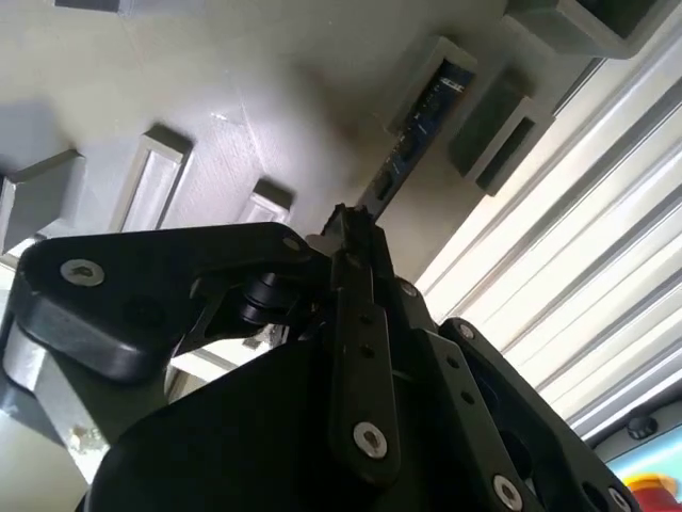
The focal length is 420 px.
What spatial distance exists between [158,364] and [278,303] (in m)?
0.042

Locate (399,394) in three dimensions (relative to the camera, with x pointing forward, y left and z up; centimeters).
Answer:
(8.5, -1.2, -2.8)

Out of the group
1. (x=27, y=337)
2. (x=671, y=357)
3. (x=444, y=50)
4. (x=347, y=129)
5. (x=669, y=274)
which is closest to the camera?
(x=27, y=337)

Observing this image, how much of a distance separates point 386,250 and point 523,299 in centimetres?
12.0

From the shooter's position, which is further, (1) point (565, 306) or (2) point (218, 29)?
(1) point (565, 306)

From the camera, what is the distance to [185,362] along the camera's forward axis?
242mm

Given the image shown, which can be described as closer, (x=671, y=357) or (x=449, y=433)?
(x=449, y=433)

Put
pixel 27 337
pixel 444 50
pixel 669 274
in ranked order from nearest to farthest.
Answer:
pixel 27 337
pixel 444 50
pixel 669 274

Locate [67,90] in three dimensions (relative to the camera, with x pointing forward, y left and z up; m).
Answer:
(0.164, 0.107, 0.065)

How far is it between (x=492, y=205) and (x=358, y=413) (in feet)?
0.504

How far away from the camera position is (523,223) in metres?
0.200

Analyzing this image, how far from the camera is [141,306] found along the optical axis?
0.072 meters

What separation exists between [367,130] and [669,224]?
0.506ft

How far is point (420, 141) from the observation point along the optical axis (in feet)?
0.470

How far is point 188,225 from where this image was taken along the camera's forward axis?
0.626 feet

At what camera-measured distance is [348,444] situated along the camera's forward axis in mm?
60

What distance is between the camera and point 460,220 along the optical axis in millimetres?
191

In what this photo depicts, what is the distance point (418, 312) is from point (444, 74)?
0.085m

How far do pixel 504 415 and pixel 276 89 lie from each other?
0.451 feet

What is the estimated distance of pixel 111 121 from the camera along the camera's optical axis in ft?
0.556

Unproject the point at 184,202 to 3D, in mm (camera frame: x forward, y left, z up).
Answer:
(186, 68, 23)

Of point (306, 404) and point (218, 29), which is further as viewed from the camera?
point (218, 29)

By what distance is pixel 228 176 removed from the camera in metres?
0.181
